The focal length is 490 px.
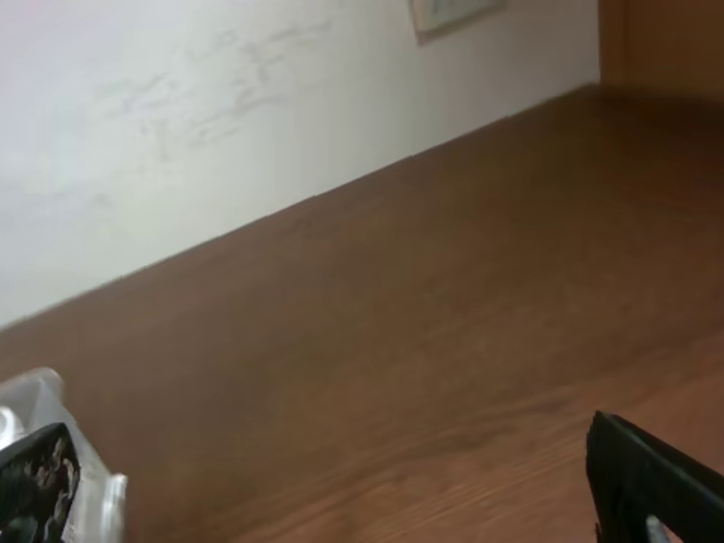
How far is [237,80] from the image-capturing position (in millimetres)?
530

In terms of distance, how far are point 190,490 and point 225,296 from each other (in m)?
0.220

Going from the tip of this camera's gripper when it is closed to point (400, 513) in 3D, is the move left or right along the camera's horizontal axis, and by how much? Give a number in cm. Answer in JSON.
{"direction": "right", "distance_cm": 2.9}

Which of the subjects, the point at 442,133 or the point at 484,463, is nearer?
the point at 484,463

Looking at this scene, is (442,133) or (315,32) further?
(442,133)

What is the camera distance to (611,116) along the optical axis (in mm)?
588

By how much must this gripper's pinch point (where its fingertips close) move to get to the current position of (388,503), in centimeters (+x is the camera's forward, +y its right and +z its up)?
(16.3, 2.3, -8.6)

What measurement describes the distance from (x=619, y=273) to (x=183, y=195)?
45.3 centimetres

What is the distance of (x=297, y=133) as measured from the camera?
1.907 feet

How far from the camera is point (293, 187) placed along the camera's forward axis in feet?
2.002

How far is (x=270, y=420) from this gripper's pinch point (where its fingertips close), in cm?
24.7

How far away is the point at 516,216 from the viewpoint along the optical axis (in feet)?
1.515

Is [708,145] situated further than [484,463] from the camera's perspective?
Yes

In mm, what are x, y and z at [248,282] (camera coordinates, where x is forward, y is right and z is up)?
(488, -116, -12)

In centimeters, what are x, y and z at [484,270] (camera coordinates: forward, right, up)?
(40.6, 9.7, 0.1)

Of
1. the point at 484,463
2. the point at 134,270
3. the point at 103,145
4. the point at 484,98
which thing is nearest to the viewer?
the point at 484,463

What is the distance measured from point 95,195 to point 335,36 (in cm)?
32.7

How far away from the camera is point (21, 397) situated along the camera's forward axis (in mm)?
253

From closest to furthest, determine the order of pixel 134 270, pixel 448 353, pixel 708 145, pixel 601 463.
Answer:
pixel 601 463 < pixel 448 353 < pixel 708 145 < pixel 134 270

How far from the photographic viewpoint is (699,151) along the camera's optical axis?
1.565 feet

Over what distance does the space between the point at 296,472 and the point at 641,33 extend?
0.635 m

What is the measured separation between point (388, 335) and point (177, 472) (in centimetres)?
17.3

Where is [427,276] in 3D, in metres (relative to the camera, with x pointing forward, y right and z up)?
(0.420, 0.054, -0.005)

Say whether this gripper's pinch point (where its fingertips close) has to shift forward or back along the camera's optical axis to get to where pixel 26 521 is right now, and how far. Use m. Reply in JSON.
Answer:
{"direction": "back", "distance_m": 0.026}

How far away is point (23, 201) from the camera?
50.7 centimetres

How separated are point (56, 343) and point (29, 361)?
0.101 feet

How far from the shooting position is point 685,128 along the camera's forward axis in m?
0.519
